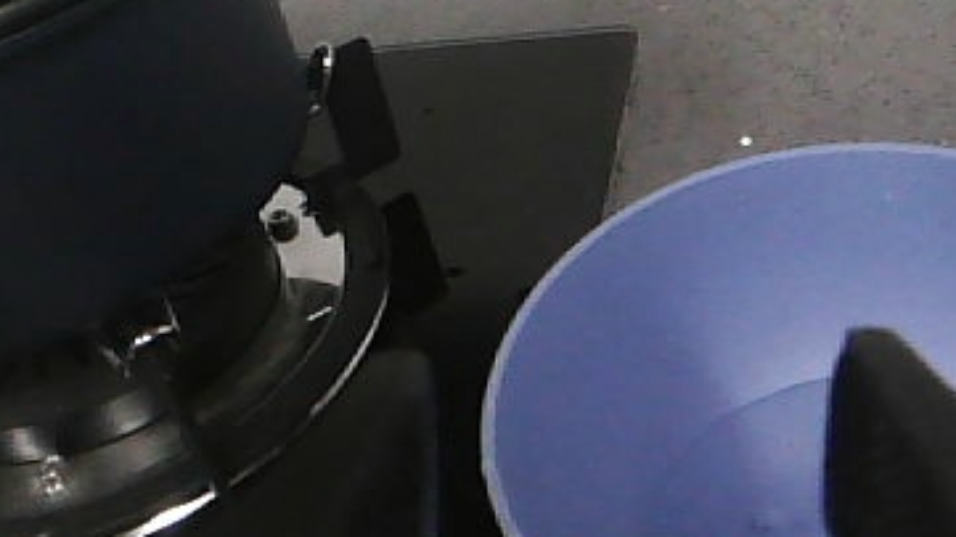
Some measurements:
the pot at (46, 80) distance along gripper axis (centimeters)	17.7
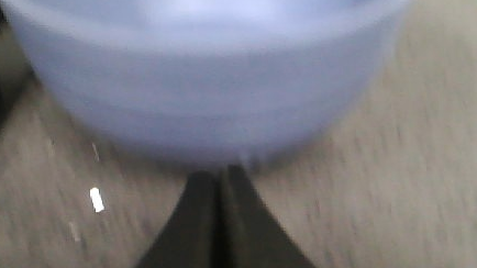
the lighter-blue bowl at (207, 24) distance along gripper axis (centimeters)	16.7
